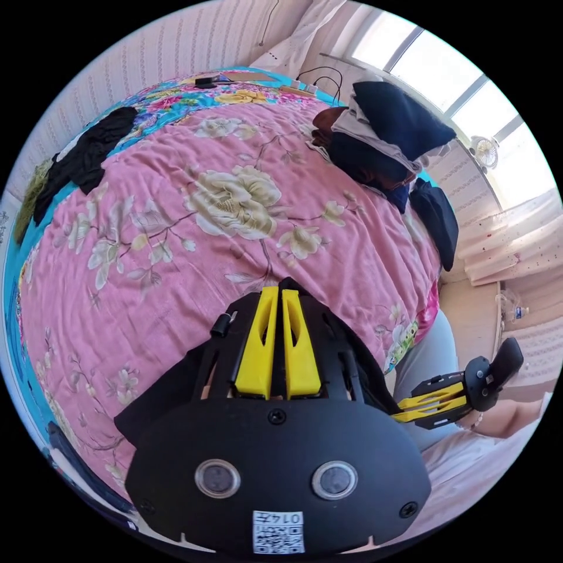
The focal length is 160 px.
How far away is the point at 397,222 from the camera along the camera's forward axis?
1.159ft

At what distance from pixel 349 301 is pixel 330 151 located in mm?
396

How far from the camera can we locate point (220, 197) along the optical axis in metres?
0.266

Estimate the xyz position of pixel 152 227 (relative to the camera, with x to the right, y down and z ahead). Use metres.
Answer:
(-0.235, -0.108, 0.228)

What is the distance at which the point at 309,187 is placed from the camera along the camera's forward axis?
12.07 inches

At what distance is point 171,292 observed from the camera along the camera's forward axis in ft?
0.725

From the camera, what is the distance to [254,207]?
0.903 ft

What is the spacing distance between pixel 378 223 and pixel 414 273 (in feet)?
0.503

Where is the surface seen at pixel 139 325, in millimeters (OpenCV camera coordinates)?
(-222, 57, 194)

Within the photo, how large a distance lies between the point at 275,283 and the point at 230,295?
7.1 centimetres

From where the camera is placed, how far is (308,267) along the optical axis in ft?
0.881

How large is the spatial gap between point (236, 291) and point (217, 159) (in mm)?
292

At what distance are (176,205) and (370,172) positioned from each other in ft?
1.459

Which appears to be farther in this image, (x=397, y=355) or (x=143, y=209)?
(x=397, y=355)

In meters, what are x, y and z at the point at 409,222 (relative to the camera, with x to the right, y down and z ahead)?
(0.367, -0.191, 0.377)

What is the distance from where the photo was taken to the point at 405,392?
0.315 meters

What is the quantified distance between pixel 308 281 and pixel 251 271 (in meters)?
0.092

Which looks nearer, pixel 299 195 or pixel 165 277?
pixel 165 277

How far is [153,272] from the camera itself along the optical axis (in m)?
0.219

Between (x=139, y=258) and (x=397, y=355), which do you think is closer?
(x=139, y=258)

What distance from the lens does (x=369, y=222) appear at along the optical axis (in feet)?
1.032
